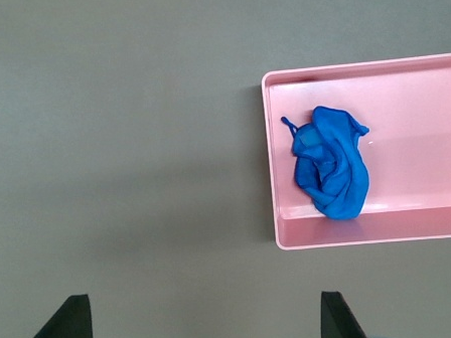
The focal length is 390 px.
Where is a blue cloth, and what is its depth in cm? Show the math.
Pixel: (331, 172)
Edge pixels: (321, 107), (345, 218)
Apparent size = √((345 − 321)² + (218 − 107)²) = 114 px
Actual size ≈ 17.3 cm
Depth = focal length × actual size / apparent size = 390 × 17.3 / 114 = 59.2 cm
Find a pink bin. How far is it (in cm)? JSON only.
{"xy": [441, 149], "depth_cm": 59.4}
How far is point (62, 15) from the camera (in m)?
0.610
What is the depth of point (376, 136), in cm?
59.9
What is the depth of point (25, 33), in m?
0.619
